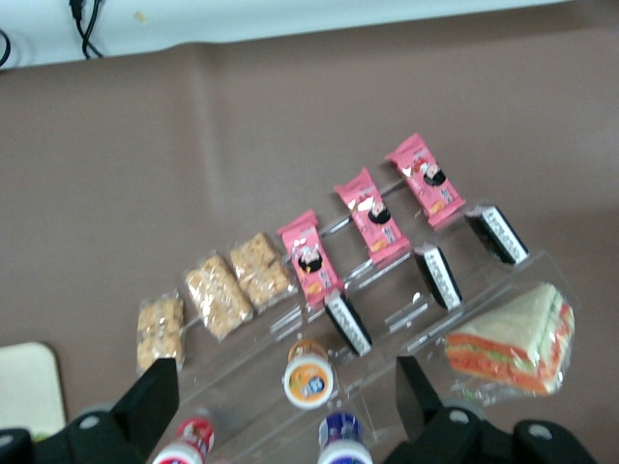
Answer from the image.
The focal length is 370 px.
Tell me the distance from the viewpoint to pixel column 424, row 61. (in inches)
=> around 23.2 in
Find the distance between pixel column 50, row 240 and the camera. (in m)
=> around 0.585 m
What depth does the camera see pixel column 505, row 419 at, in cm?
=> around 58.1 cm
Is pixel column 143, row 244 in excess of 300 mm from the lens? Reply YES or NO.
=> YES
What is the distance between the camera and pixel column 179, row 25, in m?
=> around 0.582 m
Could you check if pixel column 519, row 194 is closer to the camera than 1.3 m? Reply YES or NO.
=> YES
